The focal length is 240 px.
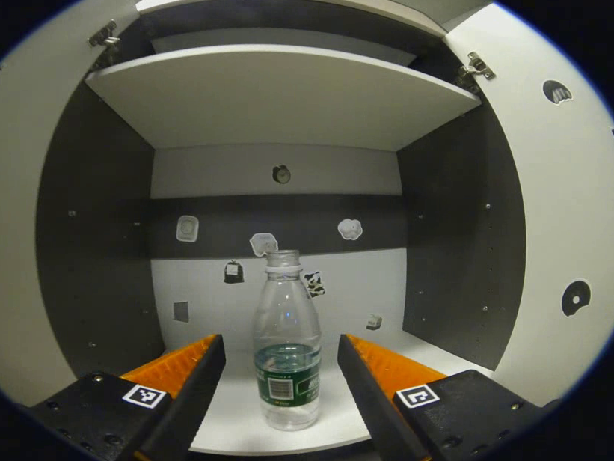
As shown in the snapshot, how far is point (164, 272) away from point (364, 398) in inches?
14.40

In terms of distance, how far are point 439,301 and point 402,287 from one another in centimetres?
10.5

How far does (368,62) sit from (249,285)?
1.282ft

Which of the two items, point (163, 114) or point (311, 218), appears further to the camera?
point (311, 218)

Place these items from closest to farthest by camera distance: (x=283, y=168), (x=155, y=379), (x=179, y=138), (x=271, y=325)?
1. (x=155, y=379)
2. (x=271, y=325)
3. (x=179, y=138)
4. (x=283, y=168)

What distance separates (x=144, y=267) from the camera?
31.2cm

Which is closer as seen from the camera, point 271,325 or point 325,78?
point 271,325

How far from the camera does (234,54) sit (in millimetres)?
159

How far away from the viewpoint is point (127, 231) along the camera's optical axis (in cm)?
26.4

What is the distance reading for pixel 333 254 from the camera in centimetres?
41.4

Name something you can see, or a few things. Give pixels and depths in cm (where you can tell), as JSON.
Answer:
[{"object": "clear plastic bottle", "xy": [286, 319]}, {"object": "back wall", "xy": [351, 288], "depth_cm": 42.0}]

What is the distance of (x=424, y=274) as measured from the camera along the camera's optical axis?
399 millimetres

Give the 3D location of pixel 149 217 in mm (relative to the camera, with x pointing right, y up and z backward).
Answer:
(-262, 26, -337)

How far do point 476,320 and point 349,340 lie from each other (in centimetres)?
25.8

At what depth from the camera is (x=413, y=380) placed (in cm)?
8.4

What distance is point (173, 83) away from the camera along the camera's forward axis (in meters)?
0.18

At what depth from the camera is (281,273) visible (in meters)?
0.19

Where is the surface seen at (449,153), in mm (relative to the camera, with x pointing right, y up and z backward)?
(232, 140, -318)
